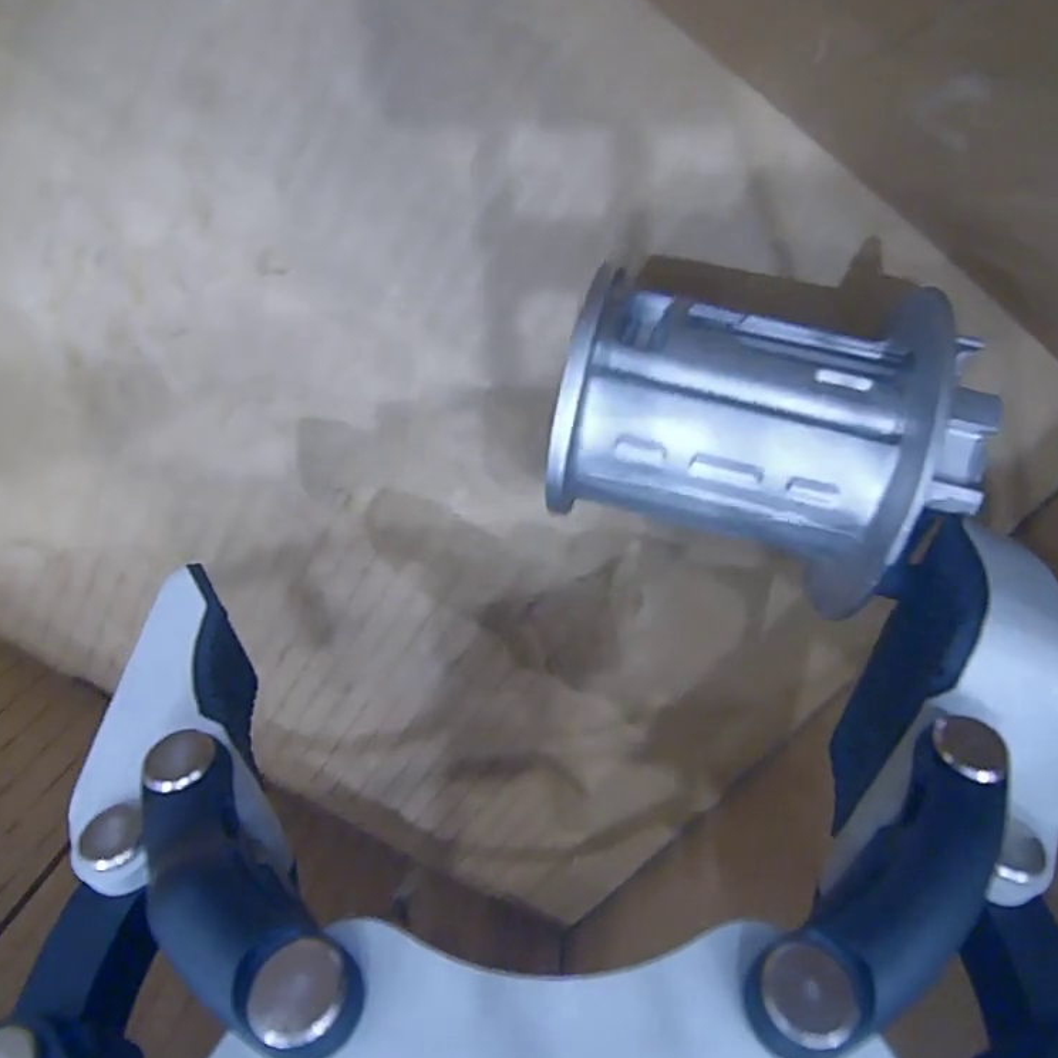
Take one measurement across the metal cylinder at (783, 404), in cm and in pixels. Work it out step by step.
Physical size: about 7.2 cm
Opposite edges: (575, 325), (983, 480)
Size in the image = sqrt((983 - 575)^2 + (480 - 325)^2) = 436 px
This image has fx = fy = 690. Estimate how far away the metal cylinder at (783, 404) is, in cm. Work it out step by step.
Depth = focal length * physical size / size in the image = 690 * 7.2 / 436 = 11.4 cm
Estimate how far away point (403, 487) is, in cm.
16.2
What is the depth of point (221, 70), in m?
0.130
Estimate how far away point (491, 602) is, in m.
0.173
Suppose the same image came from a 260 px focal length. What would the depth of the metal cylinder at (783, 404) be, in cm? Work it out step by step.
Depth = focal length * physical size / size in the image = 260 * 7.2 / 436 = 4.3 cm
